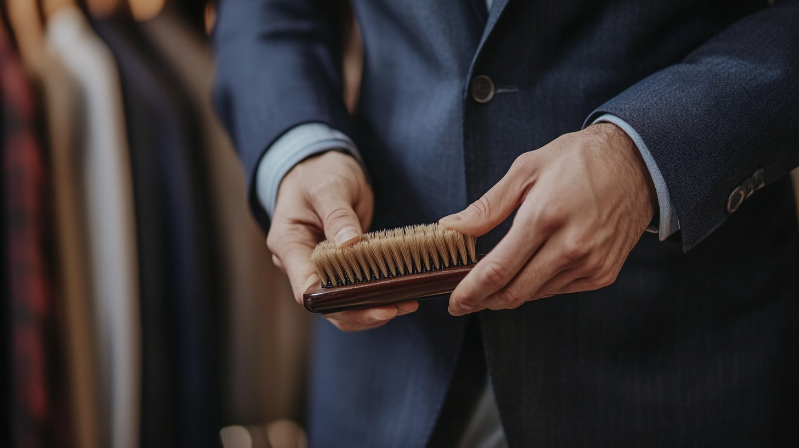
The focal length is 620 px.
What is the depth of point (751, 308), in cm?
49.4
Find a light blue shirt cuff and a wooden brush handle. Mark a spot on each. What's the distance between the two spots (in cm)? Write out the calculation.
Light blue shirt cuff: pixel (657, 179), depth ~ 40.1 cm
Wooden brush handle: pixel (383, 291), depth ~ 39.6 cm
Gap across the image ~ 19.0 cm
Depth gap = 40.1 - 39.6 = 0.5 cm
Distance = sqrt(gap across the image**2 + depth gap**2) = sqrt(19.0**2 + 0.5**2) = 19.0 cm
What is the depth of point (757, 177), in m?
0.434
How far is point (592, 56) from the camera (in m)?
0.472
